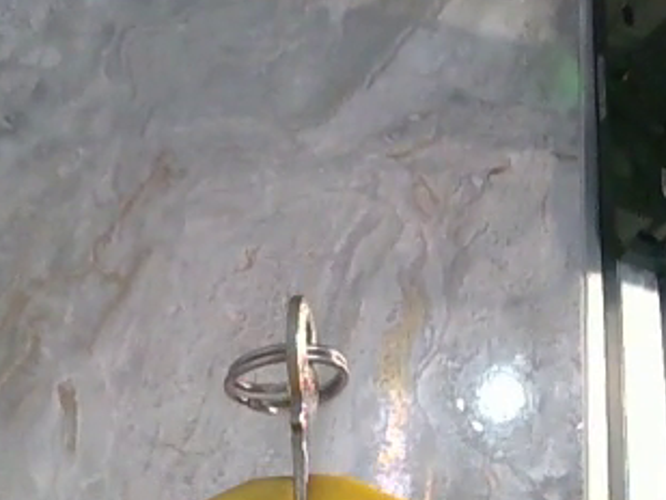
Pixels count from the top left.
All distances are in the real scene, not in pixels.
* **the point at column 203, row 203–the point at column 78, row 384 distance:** 88 millimeters
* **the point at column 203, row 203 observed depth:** 333 millimeters
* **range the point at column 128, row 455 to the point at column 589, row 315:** 207 millimeters
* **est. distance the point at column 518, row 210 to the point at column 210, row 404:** 172 millimeters
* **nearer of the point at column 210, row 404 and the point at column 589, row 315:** the point at column 210, row 404
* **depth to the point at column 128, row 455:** 281 millimeters
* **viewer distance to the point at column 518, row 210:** 390 millimeters
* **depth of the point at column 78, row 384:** 286 millimeters
